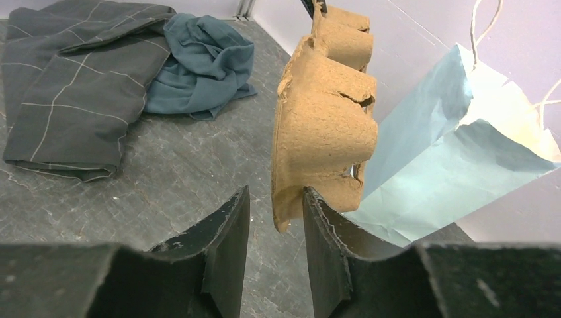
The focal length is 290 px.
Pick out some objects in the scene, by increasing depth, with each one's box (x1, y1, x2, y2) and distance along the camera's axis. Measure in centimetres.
light blue paper bag: [342, 44, 561, 247], 31.8 cm
dark gray checkered cloth: [1, 0, 175, 181], 38.4 cm
teal cloth: [144, 13, 257, 120], 49.0 cm

